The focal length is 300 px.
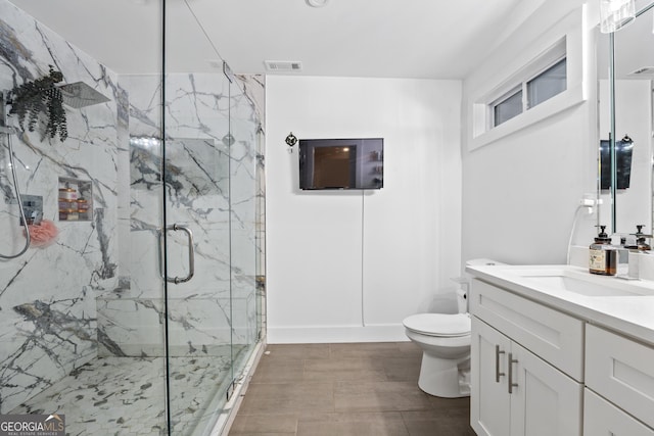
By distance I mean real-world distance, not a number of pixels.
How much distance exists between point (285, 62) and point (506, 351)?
2.50m

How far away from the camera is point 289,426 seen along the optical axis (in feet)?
5.52

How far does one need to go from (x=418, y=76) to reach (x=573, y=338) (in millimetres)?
2508

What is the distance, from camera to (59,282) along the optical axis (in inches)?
50.7

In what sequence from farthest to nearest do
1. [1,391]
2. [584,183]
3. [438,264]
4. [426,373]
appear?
[438,264] > [426,373] > [584,183] > [1,391]

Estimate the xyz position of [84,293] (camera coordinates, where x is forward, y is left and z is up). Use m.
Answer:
(1.39, 1.11, -0.35)

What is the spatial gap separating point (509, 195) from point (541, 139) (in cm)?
45

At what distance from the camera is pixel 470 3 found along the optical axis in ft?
6.01

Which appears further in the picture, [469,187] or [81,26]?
[469,187]

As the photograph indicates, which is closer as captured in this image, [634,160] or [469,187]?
[634,160]

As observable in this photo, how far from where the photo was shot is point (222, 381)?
179 centimetres

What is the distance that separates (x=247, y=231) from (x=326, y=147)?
1011mm

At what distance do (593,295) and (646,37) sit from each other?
109 cm

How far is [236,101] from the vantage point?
88.4 inches

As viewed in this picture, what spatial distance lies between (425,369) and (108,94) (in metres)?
2.36

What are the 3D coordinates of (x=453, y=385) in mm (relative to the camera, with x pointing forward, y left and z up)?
(1924, -801, -1063)

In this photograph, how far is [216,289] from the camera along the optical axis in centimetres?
181

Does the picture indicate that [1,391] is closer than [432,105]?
Yes

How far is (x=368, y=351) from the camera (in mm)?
2592

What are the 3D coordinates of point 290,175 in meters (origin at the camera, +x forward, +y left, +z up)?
(2.79, 0.33, 0.39)

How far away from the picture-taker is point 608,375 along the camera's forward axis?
2.54ft

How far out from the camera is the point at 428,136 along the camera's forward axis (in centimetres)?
284

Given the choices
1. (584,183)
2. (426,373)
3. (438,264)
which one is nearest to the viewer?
(584,183)
